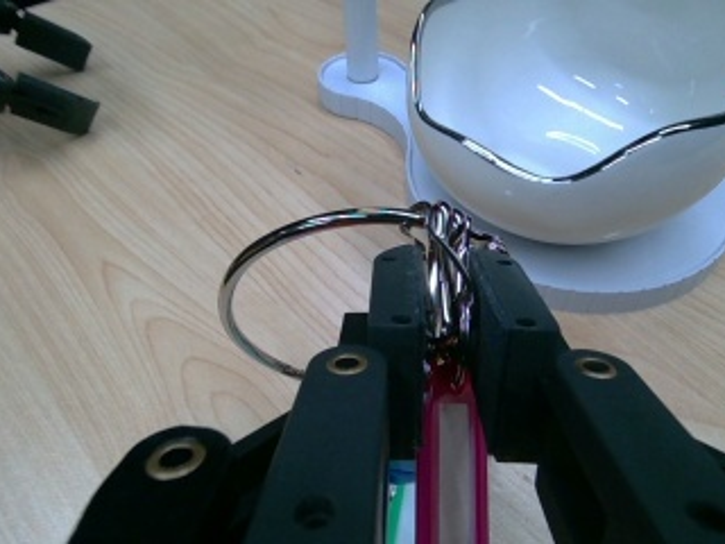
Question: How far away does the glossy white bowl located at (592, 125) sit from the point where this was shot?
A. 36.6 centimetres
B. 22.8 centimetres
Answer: B

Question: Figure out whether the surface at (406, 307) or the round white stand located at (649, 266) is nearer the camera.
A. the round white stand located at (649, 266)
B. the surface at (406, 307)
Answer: B

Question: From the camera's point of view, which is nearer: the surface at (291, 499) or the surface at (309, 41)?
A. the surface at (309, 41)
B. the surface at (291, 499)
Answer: B

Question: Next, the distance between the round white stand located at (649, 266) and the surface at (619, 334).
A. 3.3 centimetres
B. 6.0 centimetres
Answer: A

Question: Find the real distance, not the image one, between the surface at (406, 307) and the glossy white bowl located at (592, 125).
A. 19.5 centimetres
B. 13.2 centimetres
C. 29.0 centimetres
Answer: A

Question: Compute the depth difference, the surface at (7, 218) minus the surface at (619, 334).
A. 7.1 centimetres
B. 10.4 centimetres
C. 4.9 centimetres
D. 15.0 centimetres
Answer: A

